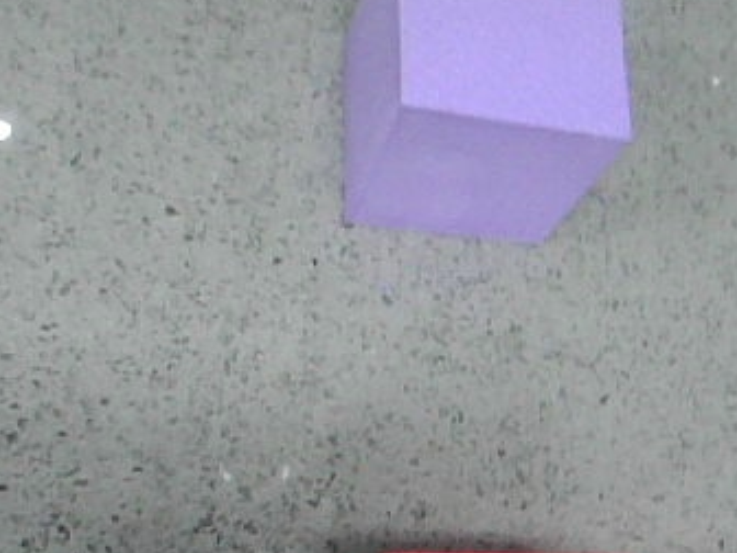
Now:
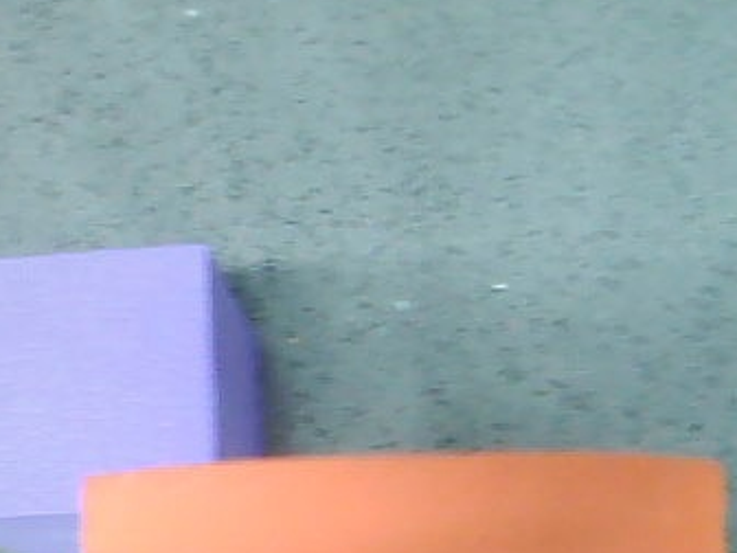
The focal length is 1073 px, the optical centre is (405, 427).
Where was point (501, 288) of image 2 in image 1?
[717, 79]
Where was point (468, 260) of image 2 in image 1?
[692, 51]
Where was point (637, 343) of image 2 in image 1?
out of view
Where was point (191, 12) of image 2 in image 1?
out of view
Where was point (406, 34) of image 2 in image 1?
out of view
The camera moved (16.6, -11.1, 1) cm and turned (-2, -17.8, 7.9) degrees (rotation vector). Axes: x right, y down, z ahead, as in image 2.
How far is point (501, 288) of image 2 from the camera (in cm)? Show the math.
Same point in image 1: (717, 79)
Lens distortion: small
Without the rotation = (717, 79) rotated by (2, 17.8, -7.9) degrees = (1069, -91)
Parallax in x = 1069 - 501 = 568 px
Pixels from centre = 1069 - 405 = 664 px
Depth = (focal length * move right - pixels from centre * move ahead) / parallax = (1073 * 16.6 - 664 * 1) / 568 = (17811.8 - 664) / 568 = 17147.8 / 568 = 30.2 cm
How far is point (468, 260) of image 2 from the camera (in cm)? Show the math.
Same point in image 1: (692, 51)
Lens distortion: small
Without the rotation = (692, 51) rotated by (2, 17.8, -7.9) degrees = (1032, -115)
Parallax in x = 1032 - 468 = 564 px
Pixels from centre = 1032 - 405 = 627 px
Depth = (focal length * move right - pixels from centre * move ahead) / parallax = (1073 * 16.6 - 627 * 1) / 564 = (17811.8 - 627) / 564 = 17184.8 / 564 = 30.5 cm
